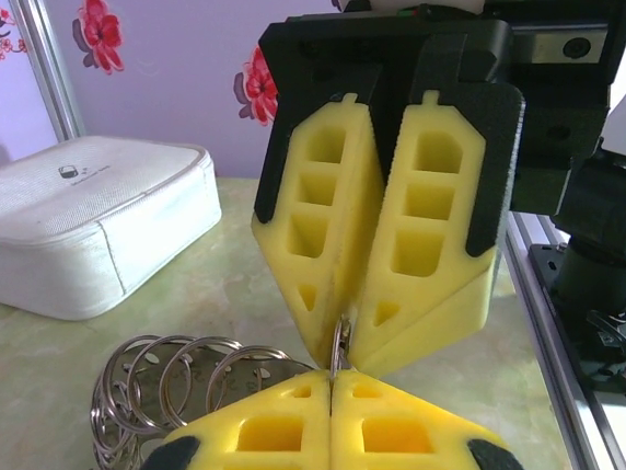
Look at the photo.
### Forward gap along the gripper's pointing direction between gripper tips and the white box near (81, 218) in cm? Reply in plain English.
Roughly 27.6 cm.

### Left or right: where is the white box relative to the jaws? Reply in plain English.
My answer: left.

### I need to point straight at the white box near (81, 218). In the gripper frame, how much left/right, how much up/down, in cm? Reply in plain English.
The gripper should go 23.2 cm left and 10.8 cm down.

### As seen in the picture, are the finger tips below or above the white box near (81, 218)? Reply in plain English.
The finger tips appear below the white box near (81, 218) in the picture.

